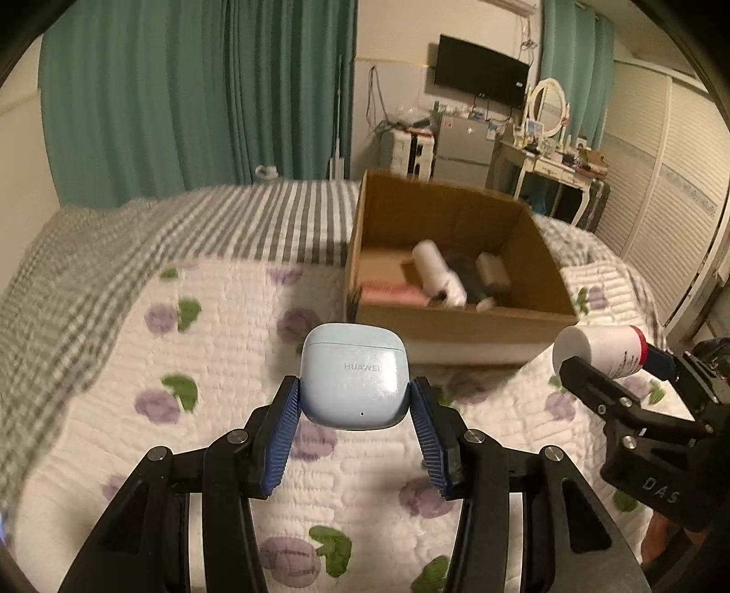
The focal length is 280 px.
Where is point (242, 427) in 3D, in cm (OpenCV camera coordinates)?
(-9.8, 10.0, 21.9)

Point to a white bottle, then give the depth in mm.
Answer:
[437, 271], 316 mm

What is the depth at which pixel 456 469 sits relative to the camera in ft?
0.204

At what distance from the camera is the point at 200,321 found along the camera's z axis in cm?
27.6

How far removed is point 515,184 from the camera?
1.636m

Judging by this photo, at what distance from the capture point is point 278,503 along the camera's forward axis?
182mm

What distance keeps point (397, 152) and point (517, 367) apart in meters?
1.593

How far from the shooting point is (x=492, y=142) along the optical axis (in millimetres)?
1439

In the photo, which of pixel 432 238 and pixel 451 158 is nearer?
pixel 432 238

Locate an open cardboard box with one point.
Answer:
(456, 314)

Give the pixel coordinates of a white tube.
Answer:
[602,349]

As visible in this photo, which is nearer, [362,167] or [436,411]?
[436,411]

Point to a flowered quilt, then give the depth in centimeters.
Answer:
(219, 346), 26.5 centimeters

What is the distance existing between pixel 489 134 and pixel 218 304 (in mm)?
1905

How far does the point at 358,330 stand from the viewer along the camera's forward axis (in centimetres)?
11.9

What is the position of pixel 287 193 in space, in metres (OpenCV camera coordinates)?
(-0.119, -0.217, 0.470)

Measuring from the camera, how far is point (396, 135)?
1418mm

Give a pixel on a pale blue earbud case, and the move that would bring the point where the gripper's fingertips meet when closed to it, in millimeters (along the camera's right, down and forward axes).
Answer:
[353,376], offset (0, -10, -24)

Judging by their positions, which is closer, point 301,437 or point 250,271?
point 301,437

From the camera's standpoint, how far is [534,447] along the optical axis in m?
0.218

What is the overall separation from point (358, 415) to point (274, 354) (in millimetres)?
189

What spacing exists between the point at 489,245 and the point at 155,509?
1.420 feet

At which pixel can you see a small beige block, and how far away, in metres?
(492, 269), 0.344 metres
